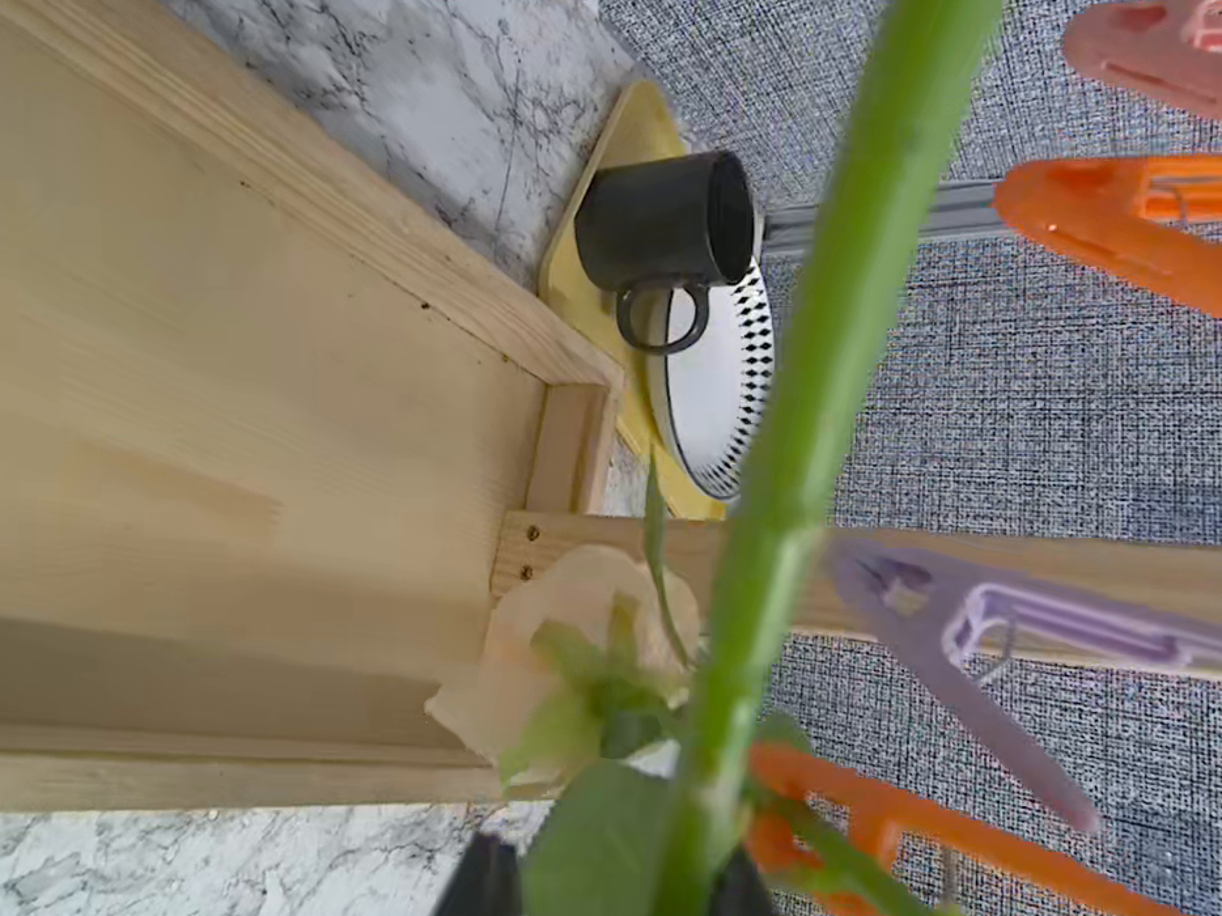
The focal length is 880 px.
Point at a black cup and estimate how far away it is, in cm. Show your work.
Position in the image: (662, 225)
Opposite edges: (585, 271), (756, 239)
Apparent size = √((756 - 585)² + (271 - 239)²) = 174 px
Real size ≈ 11.5 cm
Distance = focal length · real size / apparent size = 880 · 11.5 / 174 = 58.2 cm
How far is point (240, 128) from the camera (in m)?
0.328
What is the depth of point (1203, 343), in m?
0.711
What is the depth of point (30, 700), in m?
0.300
